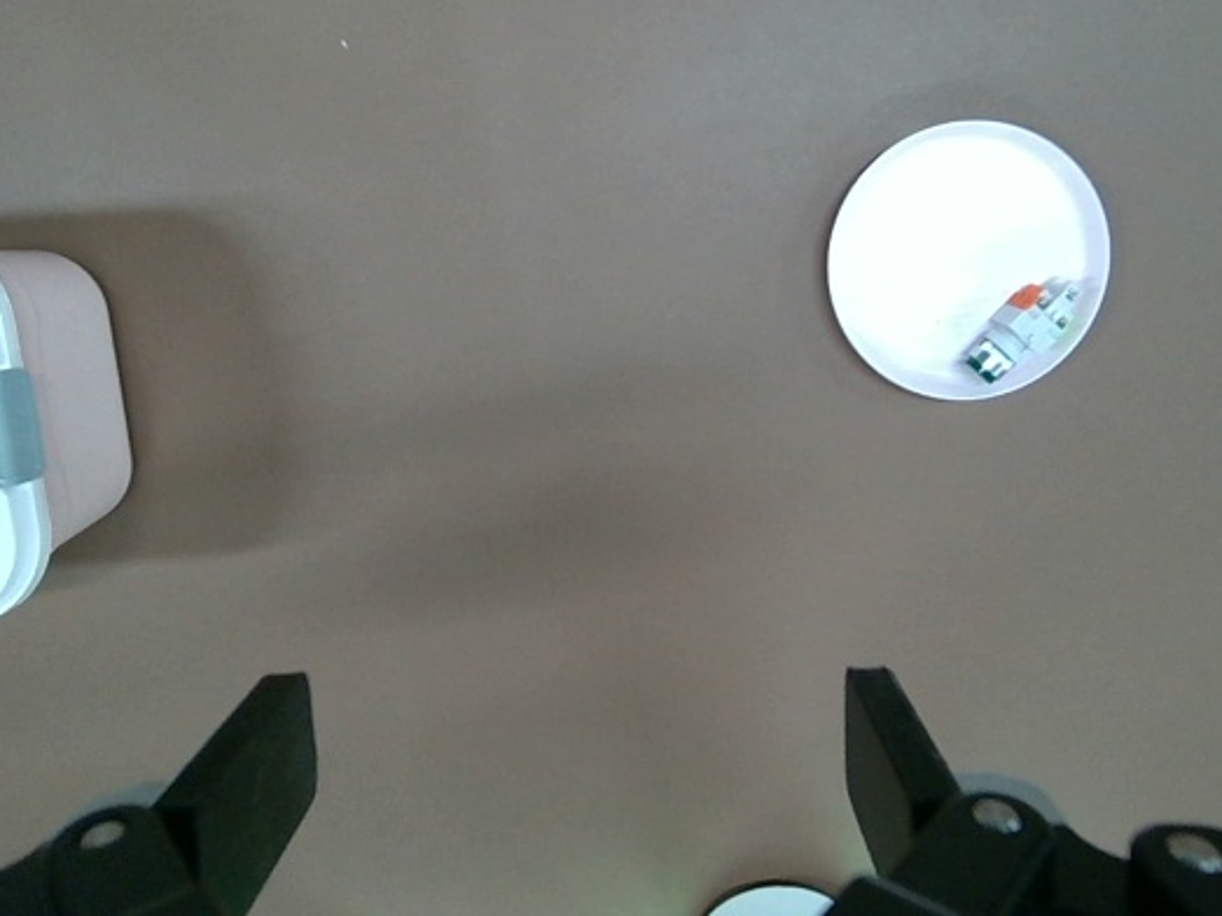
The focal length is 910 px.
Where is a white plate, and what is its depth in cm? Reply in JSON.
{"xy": [973, 213], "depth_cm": 60.7}
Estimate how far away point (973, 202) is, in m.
0.606
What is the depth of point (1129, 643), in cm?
65.5
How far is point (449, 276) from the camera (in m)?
0.631
